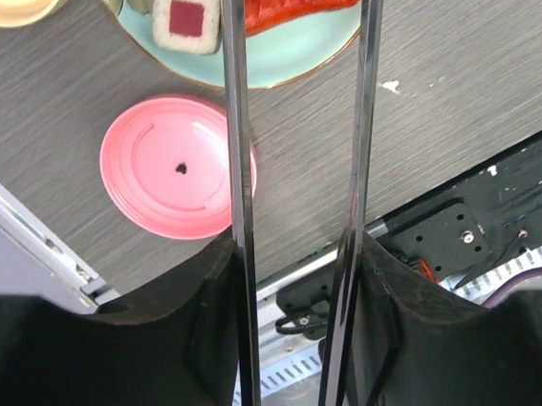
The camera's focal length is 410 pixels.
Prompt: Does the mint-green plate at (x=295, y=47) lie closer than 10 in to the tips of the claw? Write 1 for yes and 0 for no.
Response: 1

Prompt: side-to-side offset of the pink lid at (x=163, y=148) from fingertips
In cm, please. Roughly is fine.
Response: Left: 11 cm

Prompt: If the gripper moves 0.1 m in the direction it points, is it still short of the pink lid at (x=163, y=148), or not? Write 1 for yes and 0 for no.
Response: 1

